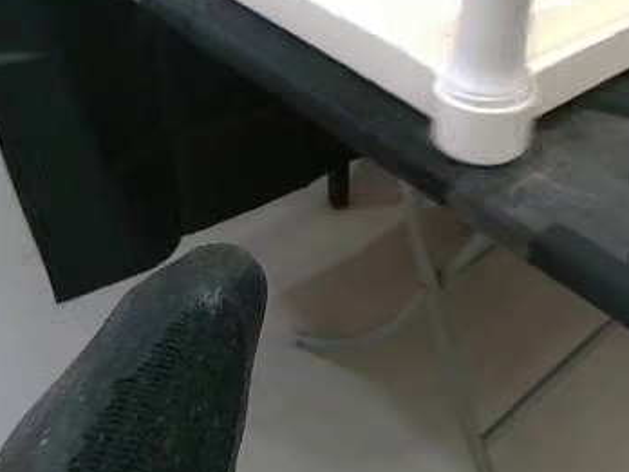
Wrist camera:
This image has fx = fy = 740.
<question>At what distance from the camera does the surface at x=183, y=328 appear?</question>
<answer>Approximately 3.2 in.</answer>
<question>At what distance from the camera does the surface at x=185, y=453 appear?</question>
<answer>Approximately 2.9 in.</answer>
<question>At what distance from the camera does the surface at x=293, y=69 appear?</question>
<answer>Approximately 18.5 in.</answer>
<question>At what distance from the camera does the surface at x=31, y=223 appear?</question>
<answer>Approximately 37.0 in.</answer>
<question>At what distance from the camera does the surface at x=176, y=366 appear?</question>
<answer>Approximately 3.0 in.</answer>
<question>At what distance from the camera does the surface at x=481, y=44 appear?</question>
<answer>Approximately 13.2 in.</answer>
